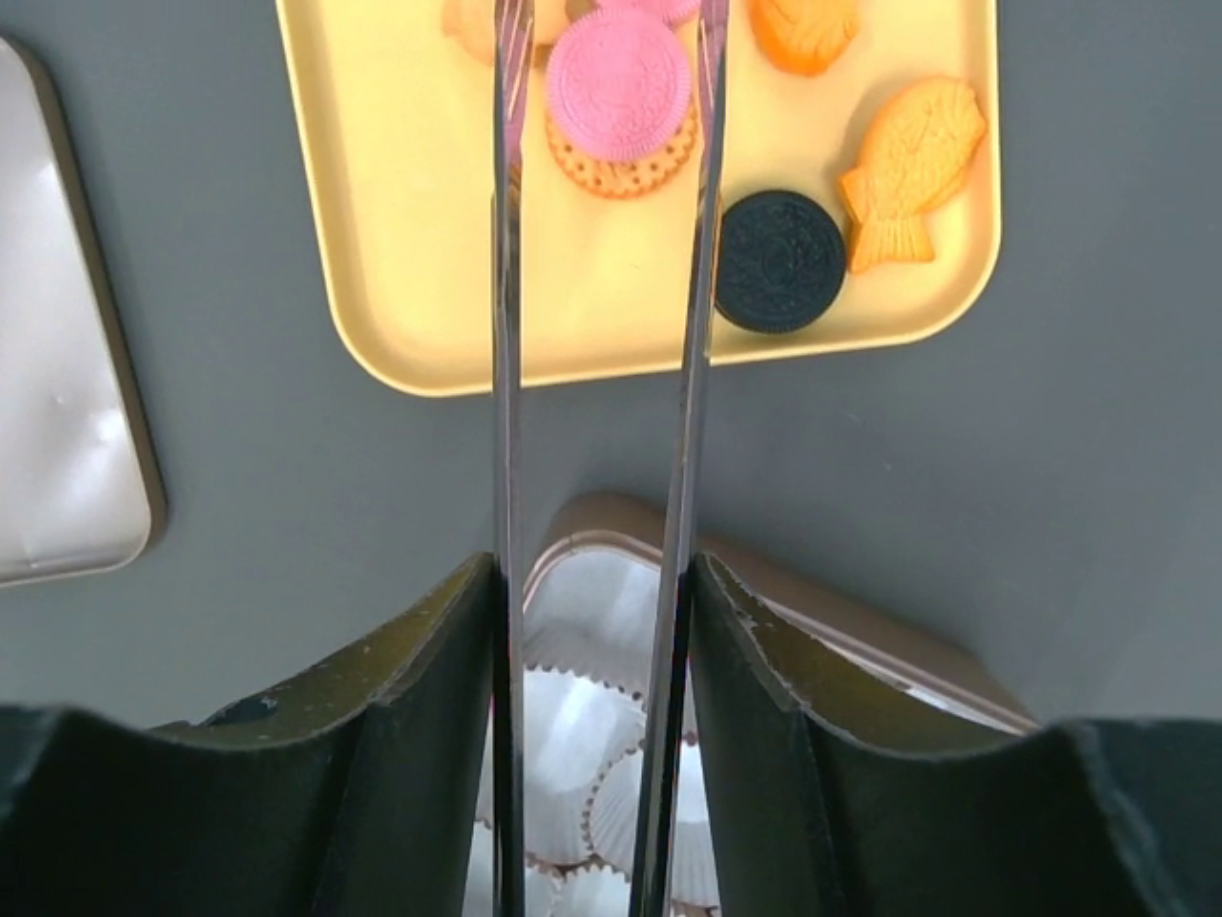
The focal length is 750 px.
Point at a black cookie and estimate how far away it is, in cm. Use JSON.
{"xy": [783, 262], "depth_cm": 24.1}
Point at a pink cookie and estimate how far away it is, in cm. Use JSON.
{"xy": [617, 67], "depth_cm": 22.5}
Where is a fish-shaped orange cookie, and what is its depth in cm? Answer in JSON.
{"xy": [927, 132], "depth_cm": 22.9}
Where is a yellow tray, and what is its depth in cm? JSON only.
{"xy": [392, 100], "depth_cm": 24.5}
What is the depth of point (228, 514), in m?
0.28
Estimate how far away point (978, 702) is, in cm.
22.9
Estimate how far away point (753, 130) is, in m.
0.24
